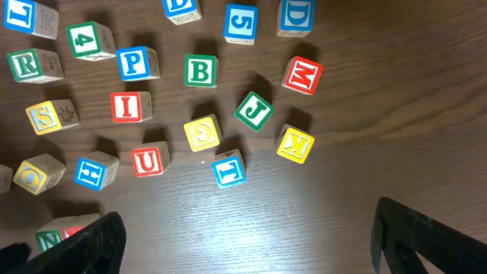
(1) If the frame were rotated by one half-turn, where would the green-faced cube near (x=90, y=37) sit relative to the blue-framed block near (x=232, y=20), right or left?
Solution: right
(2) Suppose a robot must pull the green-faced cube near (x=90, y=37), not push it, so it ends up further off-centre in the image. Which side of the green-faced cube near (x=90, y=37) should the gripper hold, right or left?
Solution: left
